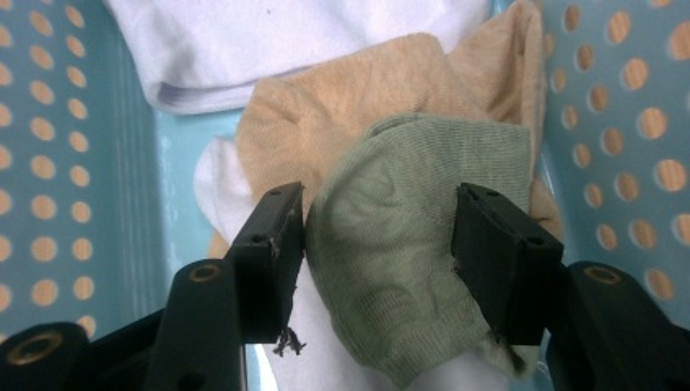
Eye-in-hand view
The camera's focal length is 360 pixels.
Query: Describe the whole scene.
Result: A black two-fingered gripper reaches into a blue basket with round holes in its sides. Between its fingers is a green ribbed piece of fabric that looks like a sock. Tan and white fabric items lie beneath and behind it.
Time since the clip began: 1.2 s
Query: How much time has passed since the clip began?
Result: 1.2 seconds have passed since the clip began.
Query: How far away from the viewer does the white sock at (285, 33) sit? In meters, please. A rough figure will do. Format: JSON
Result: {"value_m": 0.16}
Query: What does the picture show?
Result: A black gripper is positioned around a green sock-like item in a blue perforated basket holding other tan and white fabric pieces.
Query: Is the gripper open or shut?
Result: The gripper is open, with its fingers apart on either side of the green fabric.
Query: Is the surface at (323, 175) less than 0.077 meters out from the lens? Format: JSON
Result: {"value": false}
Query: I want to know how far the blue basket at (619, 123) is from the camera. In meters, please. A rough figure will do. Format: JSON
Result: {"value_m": 0.11}
